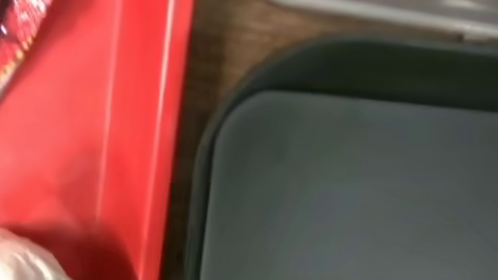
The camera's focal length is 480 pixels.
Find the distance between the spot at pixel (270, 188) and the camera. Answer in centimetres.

That's 12.5 cm.

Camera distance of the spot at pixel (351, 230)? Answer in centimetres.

Its depth is about 13.1 cm.

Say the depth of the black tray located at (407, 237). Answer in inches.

It's 5.3 in away.

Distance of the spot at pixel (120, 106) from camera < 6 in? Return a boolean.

true

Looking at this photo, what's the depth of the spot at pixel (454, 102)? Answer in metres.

The depth is 0.134 m.

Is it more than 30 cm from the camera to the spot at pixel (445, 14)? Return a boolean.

false

